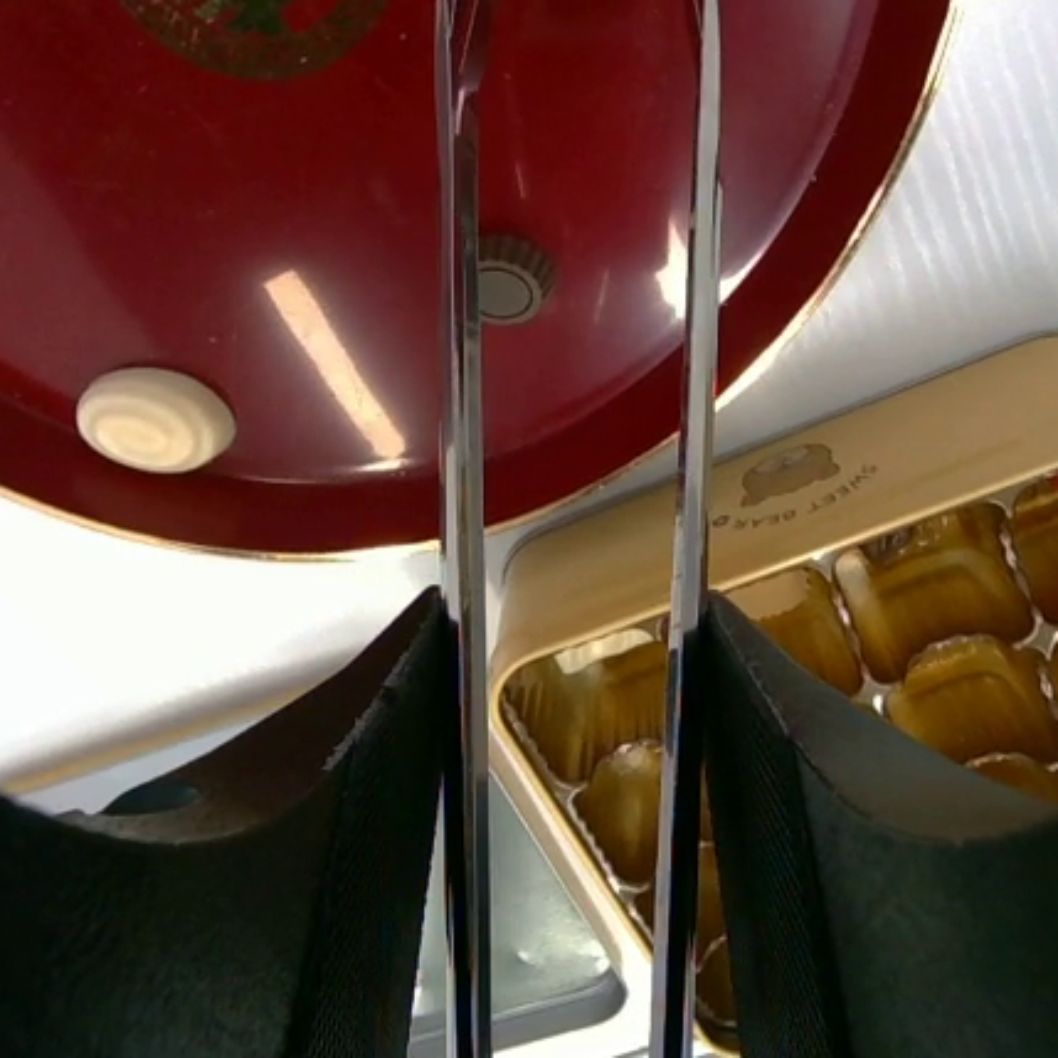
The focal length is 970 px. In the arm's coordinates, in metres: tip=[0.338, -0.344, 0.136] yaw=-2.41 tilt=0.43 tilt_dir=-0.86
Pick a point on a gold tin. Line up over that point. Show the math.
Gold tin: at (1000, 553)
Where the gripper would land: (572, 368)
Gap right in the image ≈ 0.106 m
Gap up in the image ≈ -0.036 m
Image right, in the arm's axes = (cos(yaw), sin(yaw)) = (cos(-2.41), sin(-2.41)) = (-0.744, -0.668)
Image up, in the arm's axes = (-sin(yaw), cos(yaw)) = (0.668, -0.744)
Move = gap right × image right + gap up × image up = 0.106 × (-0.744, -0.668) + (-0.036) × (0.668, -0.744) = (-0.103, -0.044) m
New position = tip + move = (0.338, -0.344) + (-0.103, -0.044) = (0.235, -0.388) m
Distance to move = √((-0.103)² + (-0.044)²) = 0.112 m
Already lined up (within 0.02 m)? 0.112 ≥ 0.02, so no
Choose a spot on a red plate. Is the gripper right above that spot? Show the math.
Red plate: at (85, 129)
Where the gripper would land: (572, 368)
Gap right in the image ≈ -0.114 m
Gap up in the image ≈ 0.059 m
Image right, in the arm's axes = (cos(yaw), sin(yaw)) = (cos(-2.41), sin(-2.41)) = (-0.744, -0.668)
Image up, in the arm's axes = (-sin(yaw), cos(yaw)) = (0.668, -0.744)
Move = gap right × image right + gap up × image up = -0.114 × (-0.744, -0.668) + 0.059 × (0.668, -0.744) = (0.124, 0.032) m
New position = tip + move = (0.338, -0.344) + (0.124, 0.032) = (0.462, -0.312) m
Distance to move = √(0.124² + 0.032²) = 0.128 m
Lined up (within 0.02 m)? 0.128 ≥ 0.02, so no
